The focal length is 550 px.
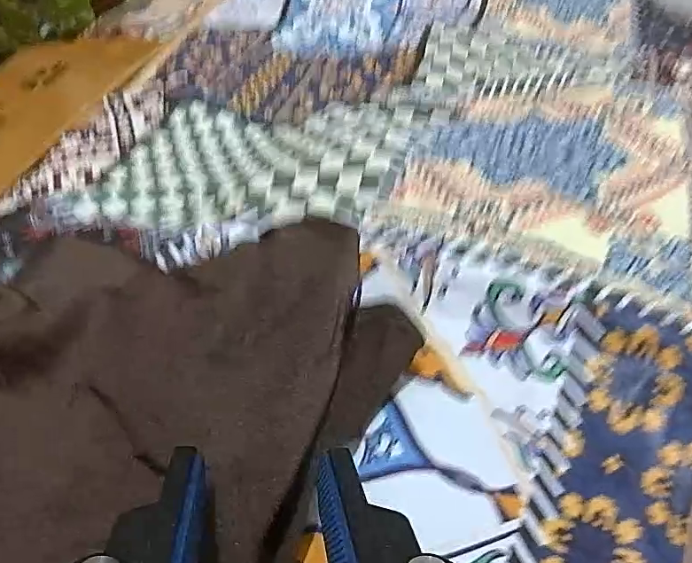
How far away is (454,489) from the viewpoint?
159 mm

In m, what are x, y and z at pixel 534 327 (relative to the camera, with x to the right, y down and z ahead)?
(0.076, 0.017, 0.210)

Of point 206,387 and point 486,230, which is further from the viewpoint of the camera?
point 486,230

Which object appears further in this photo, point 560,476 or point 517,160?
point 517,160

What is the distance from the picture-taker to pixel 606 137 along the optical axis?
312 mm

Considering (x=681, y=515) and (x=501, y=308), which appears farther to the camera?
(x=501, y=308)

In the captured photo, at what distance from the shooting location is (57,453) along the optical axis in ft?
0.506

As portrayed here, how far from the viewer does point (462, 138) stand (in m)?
0.330

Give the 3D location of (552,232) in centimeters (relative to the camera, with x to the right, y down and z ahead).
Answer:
(9.7, -2.4, 24.3)

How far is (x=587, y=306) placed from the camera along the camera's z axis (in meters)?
0.213

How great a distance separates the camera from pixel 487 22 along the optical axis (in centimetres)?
52.5

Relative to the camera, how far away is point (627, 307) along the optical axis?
0.210 m

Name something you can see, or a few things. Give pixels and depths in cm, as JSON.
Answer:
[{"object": "brown cloth", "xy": [94, 386], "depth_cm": 17.0}]

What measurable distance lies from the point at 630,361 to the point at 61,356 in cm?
21.9

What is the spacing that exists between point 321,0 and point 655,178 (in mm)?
427

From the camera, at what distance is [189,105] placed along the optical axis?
48.0 cm

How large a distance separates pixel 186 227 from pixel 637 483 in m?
0.266

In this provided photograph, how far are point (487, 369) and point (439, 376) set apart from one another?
2.0cm
